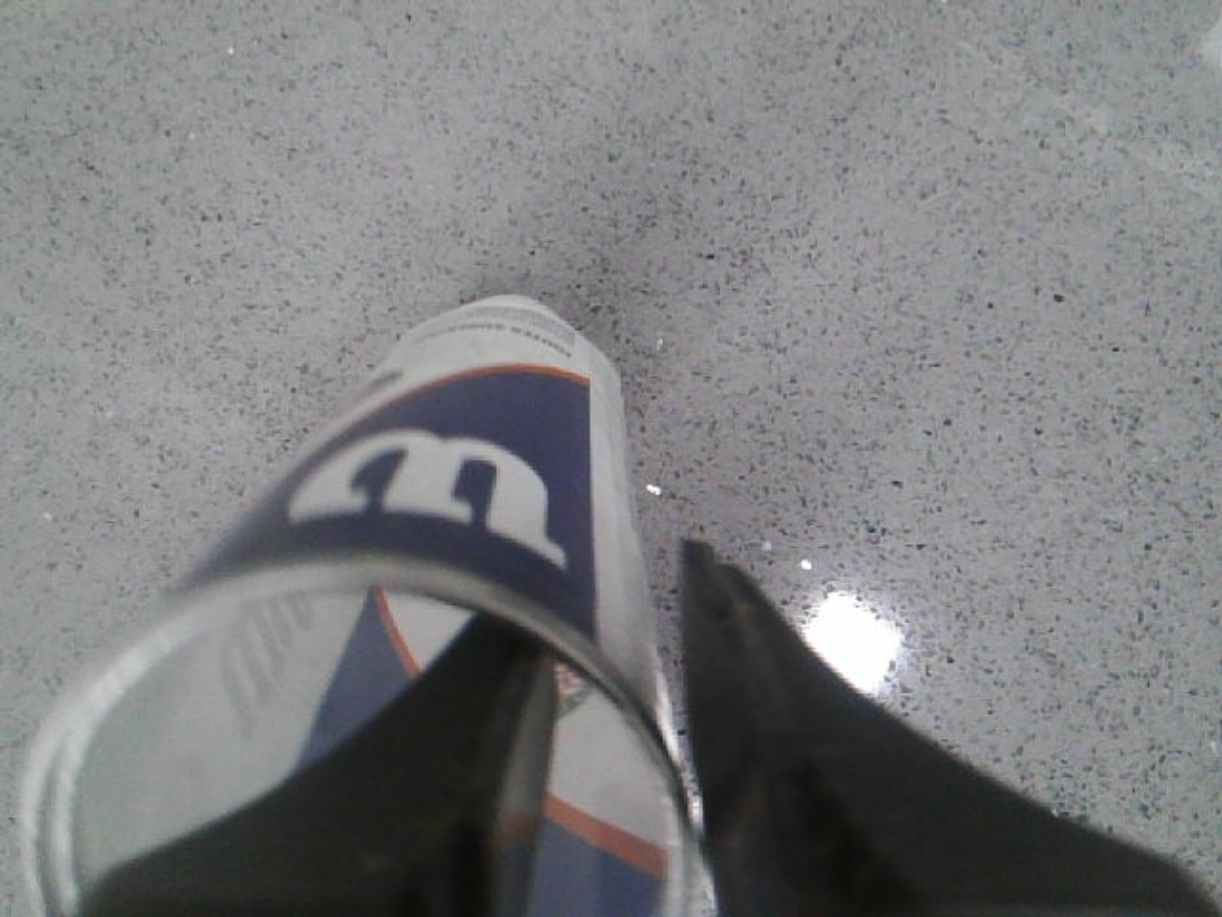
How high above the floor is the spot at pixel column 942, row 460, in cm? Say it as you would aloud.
zero centimetres
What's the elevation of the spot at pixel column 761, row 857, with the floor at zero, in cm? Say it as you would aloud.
twenty-three centimetres
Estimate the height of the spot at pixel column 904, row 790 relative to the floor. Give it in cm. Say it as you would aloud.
twenty-four centimetres
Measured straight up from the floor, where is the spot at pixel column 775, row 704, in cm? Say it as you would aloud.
twenty-two centimetres
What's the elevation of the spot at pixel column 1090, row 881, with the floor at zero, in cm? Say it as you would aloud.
twenty-five centimetres
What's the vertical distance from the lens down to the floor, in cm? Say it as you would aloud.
thirty-one centimetres
